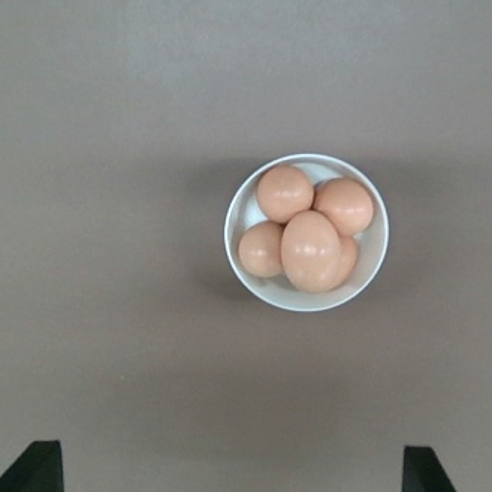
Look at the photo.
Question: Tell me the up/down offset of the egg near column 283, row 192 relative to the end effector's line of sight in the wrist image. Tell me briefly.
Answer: Move 2.7 inches up.

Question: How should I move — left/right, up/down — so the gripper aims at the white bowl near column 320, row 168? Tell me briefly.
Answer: Slide 1.9 inches right and 3.4 inches up.

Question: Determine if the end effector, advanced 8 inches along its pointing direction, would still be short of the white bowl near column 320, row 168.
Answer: yes

